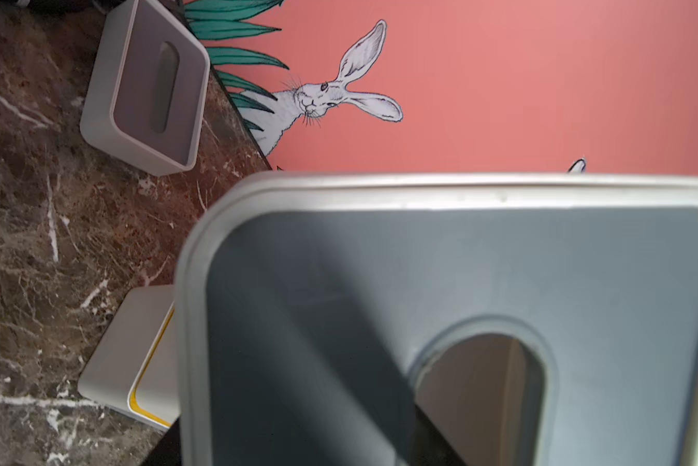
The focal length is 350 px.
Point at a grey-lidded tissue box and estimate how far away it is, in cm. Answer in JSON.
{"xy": [143, 106], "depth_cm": 40.8}
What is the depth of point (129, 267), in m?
0.432
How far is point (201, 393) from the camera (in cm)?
6.4
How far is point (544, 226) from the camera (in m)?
0.065
